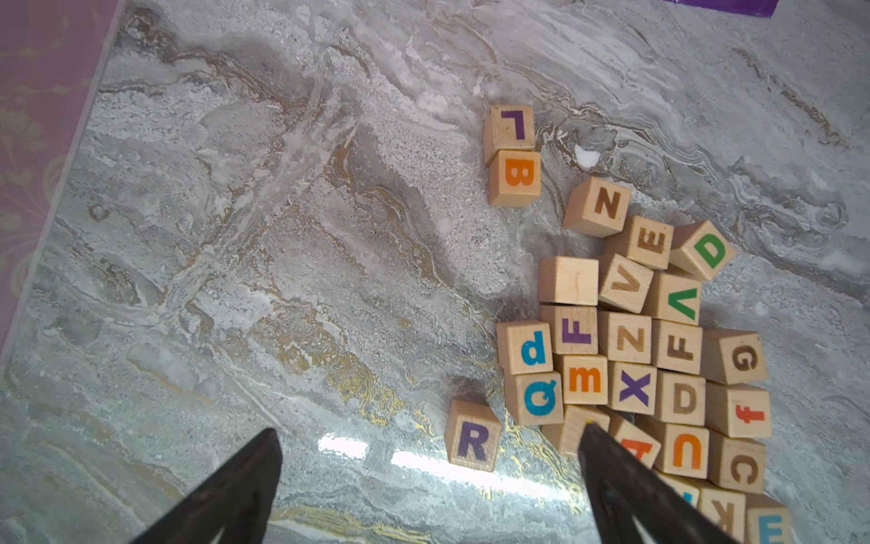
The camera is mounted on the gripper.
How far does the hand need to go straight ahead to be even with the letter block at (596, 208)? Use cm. 14 cm
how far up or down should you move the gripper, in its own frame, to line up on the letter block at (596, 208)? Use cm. up: 3 cm
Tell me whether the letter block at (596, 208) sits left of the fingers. no
